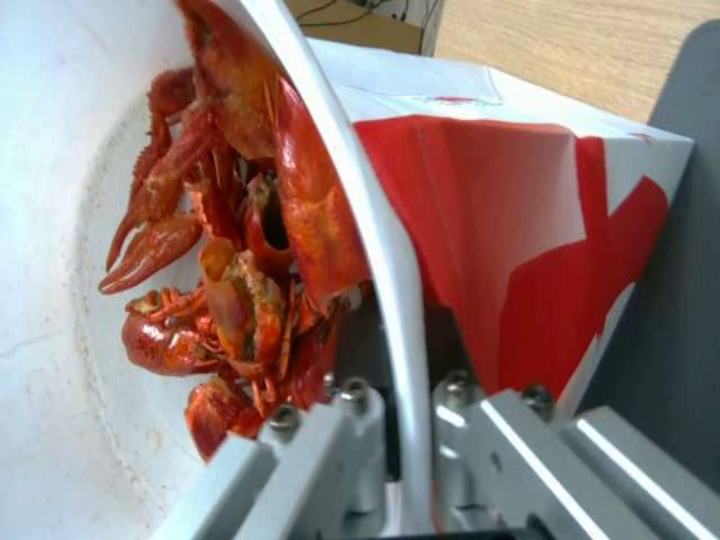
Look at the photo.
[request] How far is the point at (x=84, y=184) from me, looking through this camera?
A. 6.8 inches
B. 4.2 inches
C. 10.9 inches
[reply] A
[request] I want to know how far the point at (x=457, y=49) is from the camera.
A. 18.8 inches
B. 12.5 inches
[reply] A
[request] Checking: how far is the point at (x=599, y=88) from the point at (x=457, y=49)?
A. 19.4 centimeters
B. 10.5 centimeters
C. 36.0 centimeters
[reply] A
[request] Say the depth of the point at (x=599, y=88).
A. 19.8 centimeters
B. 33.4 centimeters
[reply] B
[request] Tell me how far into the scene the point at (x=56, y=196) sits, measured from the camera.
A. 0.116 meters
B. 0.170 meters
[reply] B
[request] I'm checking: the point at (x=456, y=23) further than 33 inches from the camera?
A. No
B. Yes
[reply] A
